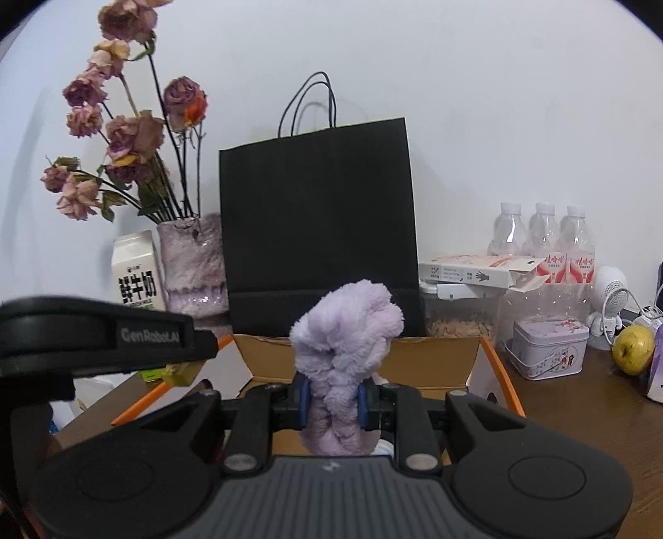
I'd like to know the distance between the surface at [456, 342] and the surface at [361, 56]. ~45.9 centimeters.
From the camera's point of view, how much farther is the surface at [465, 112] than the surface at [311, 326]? ~26.4 centimeters.
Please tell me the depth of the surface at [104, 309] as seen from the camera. ~7.1 centimeters.
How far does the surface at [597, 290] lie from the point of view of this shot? ~36.2 centimeters.
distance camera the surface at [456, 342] ~33.9 centimeters.
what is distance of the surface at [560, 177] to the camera ~37.5 centimeters.
